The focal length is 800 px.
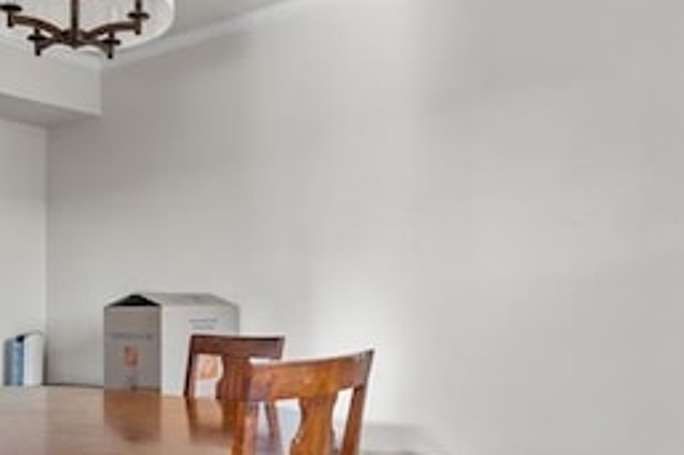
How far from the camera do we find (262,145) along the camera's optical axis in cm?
399

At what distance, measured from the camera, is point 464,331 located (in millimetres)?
3400

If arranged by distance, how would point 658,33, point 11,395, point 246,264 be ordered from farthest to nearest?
point 246,264
point 658,33
point 11,395

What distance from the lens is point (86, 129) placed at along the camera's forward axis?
183 inches

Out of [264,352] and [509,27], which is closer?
[264,352]

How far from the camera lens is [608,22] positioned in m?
3.27

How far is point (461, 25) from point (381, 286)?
1.11m

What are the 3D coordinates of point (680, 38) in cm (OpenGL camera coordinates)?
(110, 62, -314)

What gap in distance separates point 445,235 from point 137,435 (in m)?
1.98

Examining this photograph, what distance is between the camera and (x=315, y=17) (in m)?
3.88

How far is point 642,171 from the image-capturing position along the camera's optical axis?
3143mm

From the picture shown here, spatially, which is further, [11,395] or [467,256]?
[467,256]

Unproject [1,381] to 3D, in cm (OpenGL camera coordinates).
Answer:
(-195, -88, -429)

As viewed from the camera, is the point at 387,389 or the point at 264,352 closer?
the point at 264,352

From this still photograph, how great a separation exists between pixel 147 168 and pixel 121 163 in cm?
22

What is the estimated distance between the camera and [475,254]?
341 cm

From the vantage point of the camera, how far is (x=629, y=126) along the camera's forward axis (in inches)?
125

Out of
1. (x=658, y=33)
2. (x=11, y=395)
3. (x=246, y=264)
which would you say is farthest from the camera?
(x=246, y=264)

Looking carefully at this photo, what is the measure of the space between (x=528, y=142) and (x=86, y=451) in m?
2.30

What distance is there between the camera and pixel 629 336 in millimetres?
3101

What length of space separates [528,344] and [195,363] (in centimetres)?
133

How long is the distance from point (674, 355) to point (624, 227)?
18.6 inches

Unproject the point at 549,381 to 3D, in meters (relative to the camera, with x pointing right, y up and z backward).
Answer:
(0.75, -0.59, -3.22)
